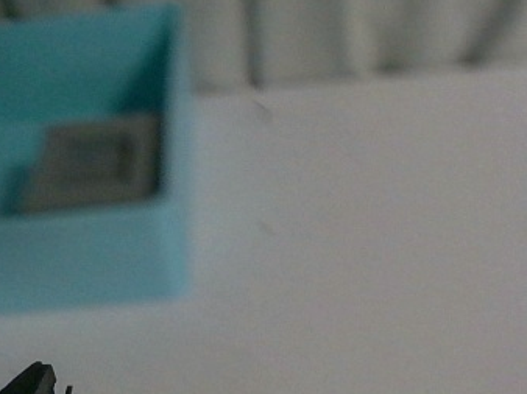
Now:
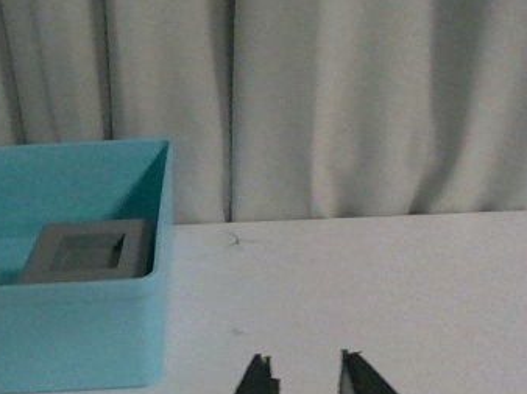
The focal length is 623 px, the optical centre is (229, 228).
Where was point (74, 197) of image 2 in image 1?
[80, 75]
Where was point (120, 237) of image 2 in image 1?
[127, 140]
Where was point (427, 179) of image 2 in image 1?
[484, 23]
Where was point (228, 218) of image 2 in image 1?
[251, 81]
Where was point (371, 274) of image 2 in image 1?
[415, 148]
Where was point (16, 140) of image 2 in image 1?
[6, 15]
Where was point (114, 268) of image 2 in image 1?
[123, 181]
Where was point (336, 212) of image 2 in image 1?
[375, 67]
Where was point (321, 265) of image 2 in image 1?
[359, 138]
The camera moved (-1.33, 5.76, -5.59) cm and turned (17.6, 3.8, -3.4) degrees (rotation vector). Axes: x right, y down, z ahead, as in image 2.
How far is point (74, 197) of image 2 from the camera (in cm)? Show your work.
Same point in image 1: (80, 75)
Lens distortion: small
With the camera's turn undone = (80, 75) rotated by (-17.6, -3.8, 3.4) degrees = (44, 259)
Parallax in y = 259 - 197 = 62 px
Pixels from centre = 259 - 228 = 31 px
Depth = (focal length × move down - pixels from centre × move ahead) / parallax = (623 × 5.76 - 31 × (-5.59)) / 62 = (3588.48 - (-173.29)) / 62 = 3761.77 / 62 = 60.7 cm
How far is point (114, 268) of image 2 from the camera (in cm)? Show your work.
Same point in image 1: (123, 181)
Lens distortion: small
With the camera's turn undone = (123, 181) rotated by (-17.6, -3.8, 3.4) degrees = (74, 368)
Parallax in y = 368 - 268 = 100 px
Pixels from centre = 368 - 228 = 140 px
Depth = (focal length × move down - pixels from centre × move ahead) / parallax = (623 × 5.76 - 140 × (-5.59)) / 100 = (3588.48 - (-782.6)) / 100 = 4371.08 / 100 = 43.7 cm
